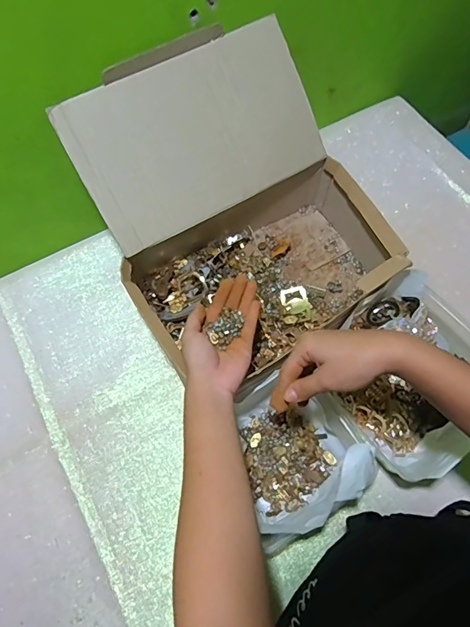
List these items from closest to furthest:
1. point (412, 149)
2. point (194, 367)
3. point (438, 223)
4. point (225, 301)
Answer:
point (194, 367)
point (225, 301)
point (438, 223)
point (412, 149)

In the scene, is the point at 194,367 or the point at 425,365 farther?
the point at 194,367

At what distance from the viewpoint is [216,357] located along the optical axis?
0.446m

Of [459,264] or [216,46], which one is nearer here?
[216,46]

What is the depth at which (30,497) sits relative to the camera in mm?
527

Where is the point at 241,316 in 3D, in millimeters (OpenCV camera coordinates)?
(7, 4, 481)

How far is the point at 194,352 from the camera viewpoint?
1.450 feet

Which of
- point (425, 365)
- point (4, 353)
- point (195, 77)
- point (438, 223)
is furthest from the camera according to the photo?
point (438, 223)

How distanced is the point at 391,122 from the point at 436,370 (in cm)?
59.6

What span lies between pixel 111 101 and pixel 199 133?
115 mm

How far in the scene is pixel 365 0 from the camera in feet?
2.022

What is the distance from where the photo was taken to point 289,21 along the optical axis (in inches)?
23.12

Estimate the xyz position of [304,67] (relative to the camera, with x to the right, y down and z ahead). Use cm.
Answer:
(10.8, -38.5, 66.9)

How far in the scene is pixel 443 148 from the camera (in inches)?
28.51

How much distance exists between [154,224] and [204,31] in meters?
0.239

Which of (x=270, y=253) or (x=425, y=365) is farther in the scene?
(x=270, y=253)

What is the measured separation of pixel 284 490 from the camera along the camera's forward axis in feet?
1.661

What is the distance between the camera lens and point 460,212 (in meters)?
0.677

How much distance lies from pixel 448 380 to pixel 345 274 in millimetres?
319

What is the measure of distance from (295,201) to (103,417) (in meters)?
0.433

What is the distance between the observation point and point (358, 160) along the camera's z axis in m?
0.764

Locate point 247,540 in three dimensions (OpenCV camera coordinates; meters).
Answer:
(0.010, 0.180, 0.339)

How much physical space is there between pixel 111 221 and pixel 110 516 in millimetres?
360
